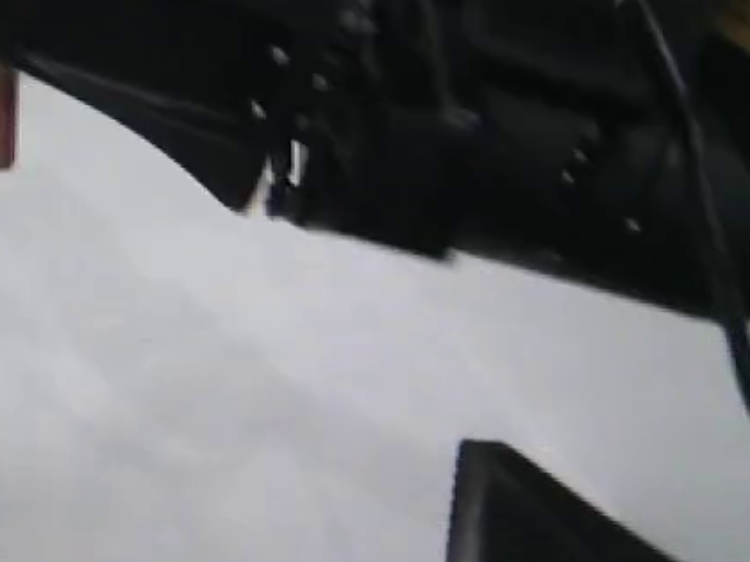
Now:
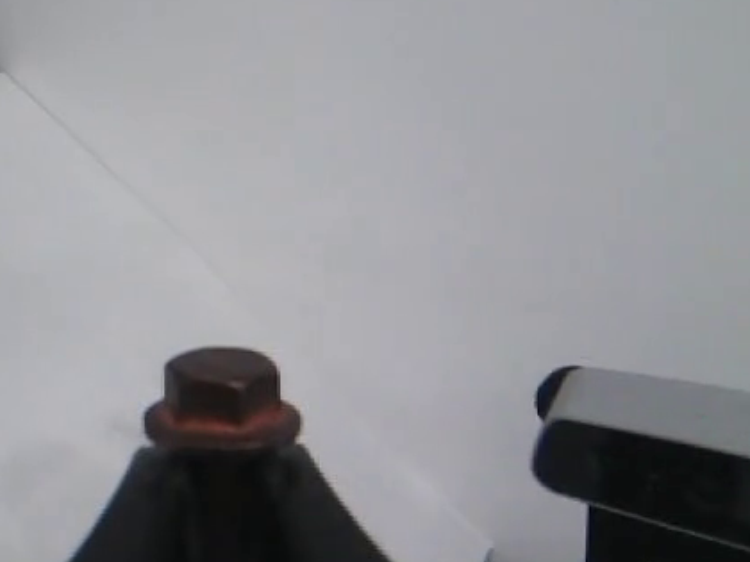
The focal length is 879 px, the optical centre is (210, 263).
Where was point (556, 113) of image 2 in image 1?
hidden
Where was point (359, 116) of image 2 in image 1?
hidden
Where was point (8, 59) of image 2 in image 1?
out of view
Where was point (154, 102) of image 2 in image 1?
hidden
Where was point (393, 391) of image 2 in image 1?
[522, 336]
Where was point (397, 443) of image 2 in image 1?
[519, 392]
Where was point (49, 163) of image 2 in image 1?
hidden
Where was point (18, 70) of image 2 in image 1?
out of view
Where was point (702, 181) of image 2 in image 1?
out of view
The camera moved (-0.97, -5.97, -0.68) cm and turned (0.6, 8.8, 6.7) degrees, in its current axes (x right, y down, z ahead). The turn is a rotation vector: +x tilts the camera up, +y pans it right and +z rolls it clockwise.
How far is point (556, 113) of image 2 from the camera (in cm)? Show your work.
Match in image 1: hidden, so can't triangulate
Depth ≈ 57.2 cm
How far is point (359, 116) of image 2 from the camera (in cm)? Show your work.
Match in image 1: hidden, so can't triangulate
Depth ≈ 62.6 cm
